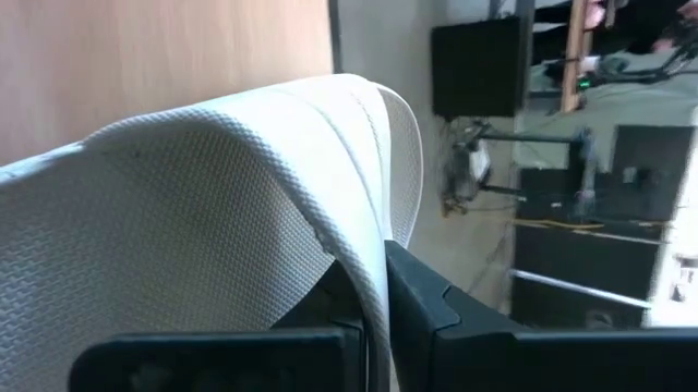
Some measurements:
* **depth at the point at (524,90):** 228 cm
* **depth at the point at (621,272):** 362 cm
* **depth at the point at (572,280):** 397 cm
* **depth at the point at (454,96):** 246 cm
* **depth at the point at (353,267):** 8 cm
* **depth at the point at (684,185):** 234 cm
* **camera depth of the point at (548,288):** 417 cm
